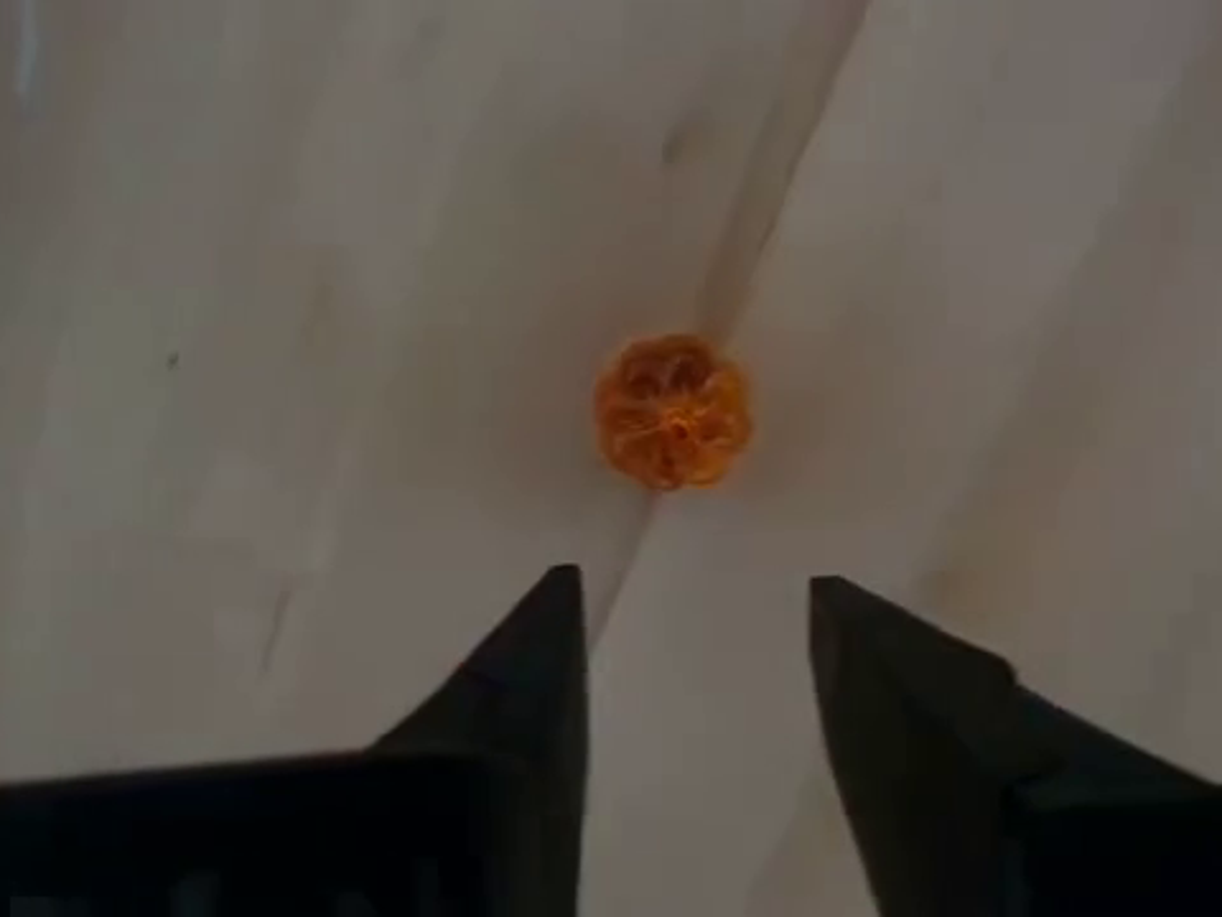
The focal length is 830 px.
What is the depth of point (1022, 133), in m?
0.126
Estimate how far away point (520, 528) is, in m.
0.140
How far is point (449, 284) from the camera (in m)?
0.127
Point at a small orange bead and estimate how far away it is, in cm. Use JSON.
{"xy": [670, 393], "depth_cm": 12.8}
